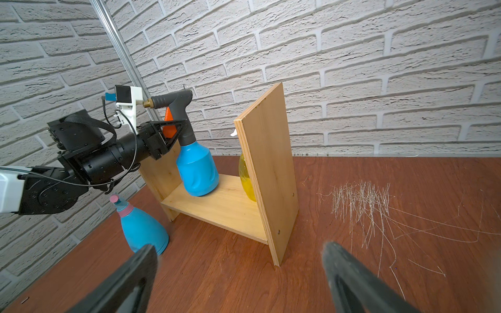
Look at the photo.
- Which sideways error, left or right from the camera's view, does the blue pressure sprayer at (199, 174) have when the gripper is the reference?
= left
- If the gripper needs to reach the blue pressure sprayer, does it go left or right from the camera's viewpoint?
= left
